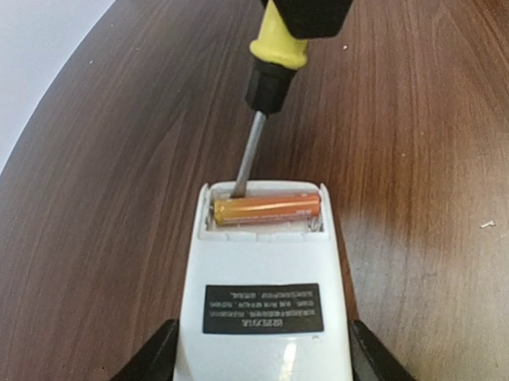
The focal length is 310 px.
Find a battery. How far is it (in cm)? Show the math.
Location: (303, 205)
Endpoints: (214, 213), (319, 205)
Size in the image = √((319 − 214)² + (213 − 205)²) = 105 px
Physical size ≈ 4.2 cm
Depth = focal length × physical size ÷ size in the image = 310 × 4.2 ÷ 105 = 12.4 cm
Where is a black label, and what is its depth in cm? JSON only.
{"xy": [237, 309], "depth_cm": 8.8}
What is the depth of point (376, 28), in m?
0.18
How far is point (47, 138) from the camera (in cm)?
34.0
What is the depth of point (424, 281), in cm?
10.2
